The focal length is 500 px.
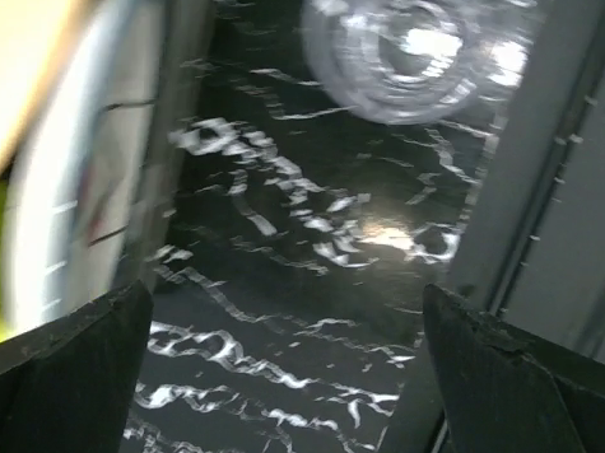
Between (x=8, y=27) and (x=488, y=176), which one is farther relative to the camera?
(x=488, y=176)

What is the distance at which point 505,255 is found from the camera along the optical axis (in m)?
0.315

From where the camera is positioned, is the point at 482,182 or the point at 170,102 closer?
the point at 482,182

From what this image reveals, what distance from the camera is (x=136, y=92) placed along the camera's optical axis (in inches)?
10.74

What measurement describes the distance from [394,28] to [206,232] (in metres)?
0.183

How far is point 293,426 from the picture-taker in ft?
1.258

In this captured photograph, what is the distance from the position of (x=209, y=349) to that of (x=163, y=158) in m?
0.149

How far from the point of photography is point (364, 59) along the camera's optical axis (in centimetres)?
30.0

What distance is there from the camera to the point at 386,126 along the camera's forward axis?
309 millimetres

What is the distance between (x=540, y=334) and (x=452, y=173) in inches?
4.67

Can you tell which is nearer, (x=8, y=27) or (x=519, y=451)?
(x=519, y=451)

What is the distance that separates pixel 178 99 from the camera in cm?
33.4

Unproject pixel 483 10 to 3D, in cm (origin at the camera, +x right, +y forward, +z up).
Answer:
(10.2, 28.0, 12.2)

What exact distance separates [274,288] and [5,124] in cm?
22.1

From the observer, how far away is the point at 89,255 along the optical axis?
0.925 feet

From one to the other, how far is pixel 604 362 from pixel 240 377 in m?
0.250

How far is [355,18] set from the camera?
11.63 inches

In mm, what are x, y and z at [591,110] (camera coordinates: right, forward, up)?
(163, 280, 66)

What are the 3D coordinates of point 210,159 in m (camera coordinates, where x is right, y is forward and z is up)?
(-0.063, 0.340, 0.046)

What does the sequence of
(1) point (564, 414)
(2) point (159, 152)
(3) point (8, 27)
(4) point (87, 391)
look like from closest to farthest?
(1) point (564, 414), (4) point (87, 391), (3) point (8, 27), (2) point (159, 152)

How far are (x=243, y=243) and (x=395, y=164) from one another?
118mm

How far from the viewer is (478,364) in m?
0.105

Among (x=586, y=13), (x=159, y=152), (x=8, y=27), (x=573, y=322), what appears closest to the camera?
(x=8, y=27)
